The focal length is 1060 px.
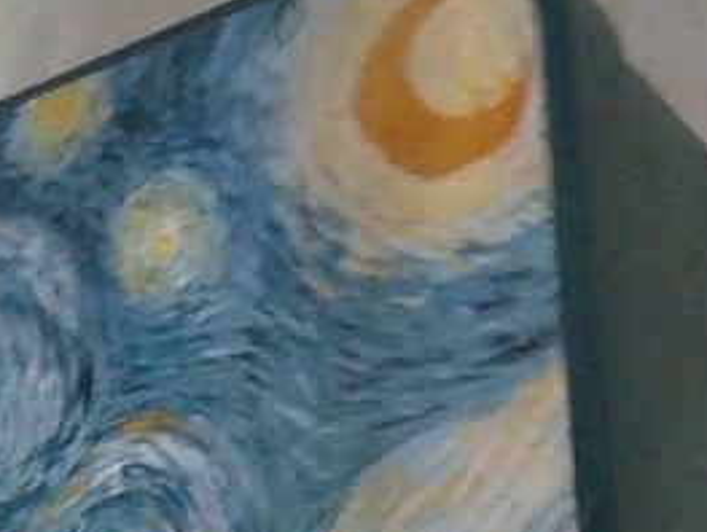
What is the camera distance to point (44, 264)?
0.431 feet

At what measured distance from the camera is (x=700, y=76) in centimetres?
16.8

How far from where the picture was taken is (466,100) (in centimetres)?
10.0

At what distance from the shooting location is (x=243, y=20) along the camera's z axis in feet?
0.39

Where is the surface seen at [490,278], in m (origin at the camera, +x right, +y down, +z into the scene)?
(0.012, 0.001, 0.094)

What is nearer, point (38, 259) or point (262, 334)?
point (262, 334)

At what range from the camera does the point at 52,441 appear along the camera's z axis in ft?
0.41

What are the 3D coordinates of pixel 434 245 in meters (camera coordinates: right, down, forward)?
(0.008, -0.002, 0.098)

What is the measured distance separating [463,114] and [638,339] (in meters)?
0.03

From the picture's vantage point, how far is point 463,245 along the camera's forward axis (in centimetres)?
9.6

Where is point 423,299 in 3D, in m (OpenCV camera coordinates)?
(0.007, 0.003, 0.098)

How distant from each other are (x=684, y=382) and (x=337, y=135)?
0.04 meters

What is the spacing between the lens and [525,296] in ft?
0.30

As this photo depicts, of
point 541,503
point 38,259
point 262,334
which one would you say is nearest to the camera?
point 541,503

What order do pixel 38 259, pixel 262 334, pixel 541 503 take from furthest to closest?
pixel 38 259, pixel 262 334, pixel 541 503

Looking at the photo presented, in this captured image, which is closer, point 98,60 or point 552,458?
point 552,458

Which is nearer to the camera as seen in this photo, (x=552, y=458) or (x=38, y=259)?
(x=552, y=458)

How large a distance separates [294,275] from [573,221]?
3.0 cm

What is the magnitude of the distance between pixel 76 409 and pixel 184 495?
20 mm

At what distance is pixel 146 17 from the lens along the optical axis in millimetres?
256

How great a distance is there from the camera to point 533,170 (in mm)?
94

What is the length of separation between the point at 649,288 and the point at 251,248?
0.04 meters

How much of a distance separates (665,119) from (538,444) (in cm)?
4.8
